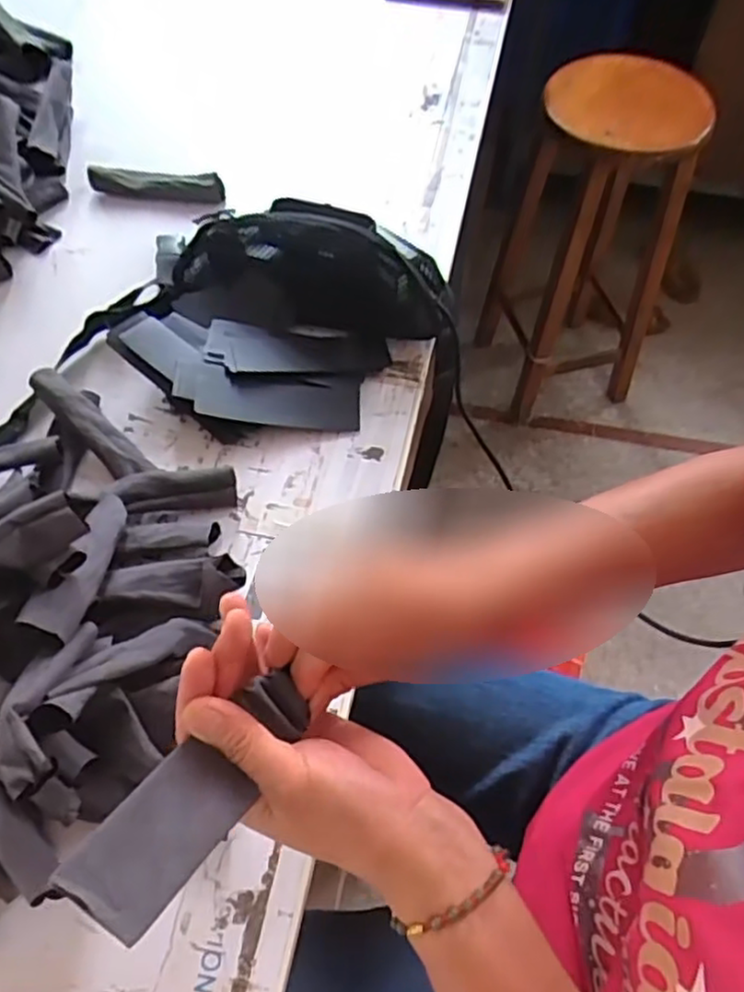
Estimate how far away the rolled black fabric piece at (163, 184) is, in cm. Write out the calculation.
Edge pixels: (88, 181), (225, 190)
True size: about 15.3 cm
Apparent size = sqrt((225 - 88)^2 + (190 - 181)^2) = 137 px
Focal length: about 690 px
Distance = focal length * true size / apparent size = 690 * 15.3 / 137 = 77.1 cm
